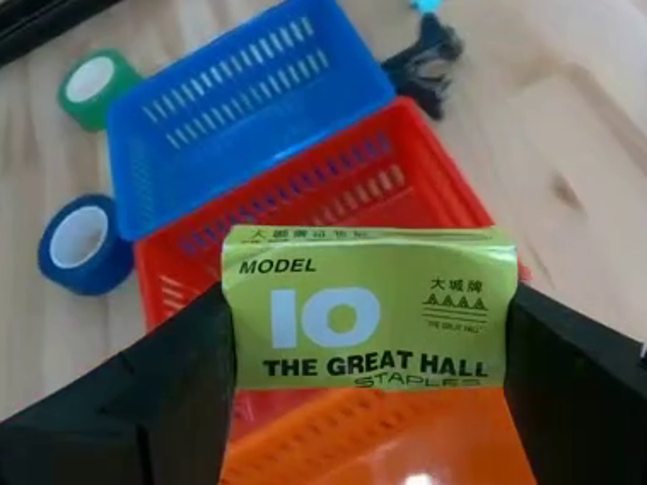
Measured in 3D, the distance from the yellow-green staple box near x=369, y=321 to the spot at x=403, y=267 is 1.1 cm.
Of the yellow-green staple box near x=369, y=321 and the spot at x=639, y=449, the one sitting further away is the yellow-green staple box near x=369, y=321.
Along the camera's viewing axis, the spot at x=393, y=195 is 29.5 cm out.
The estimated distance from the spot at x=642, y=308 to the spot at x=613, y=149 is 8.3 cm.
Measured in 3D, the distance from the spot at x=9, y=226 to the spot at x=487, y=378 is 40.6 cm.
Looking through the camera, the spot at x=642, y=308 is about 23.6 cm away.
Measured in 3D, the distance from the spot at x=393, y=195 to the spot at x=639, y=449 is 23.6 cm.
